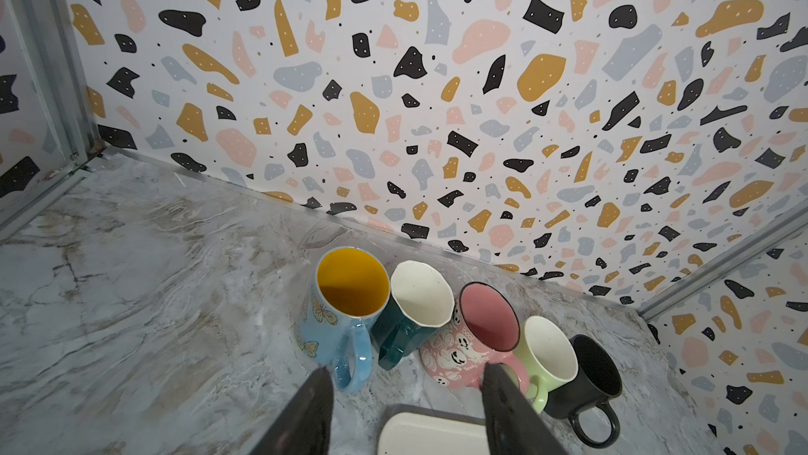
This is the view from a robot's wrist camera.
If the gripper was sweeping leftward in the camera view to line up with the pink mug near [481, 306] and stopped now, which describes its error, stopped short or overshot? Overshot.
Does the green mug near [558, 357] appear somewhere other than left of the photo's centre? Yes.
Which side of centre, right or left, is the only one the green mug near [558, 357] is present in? Right.
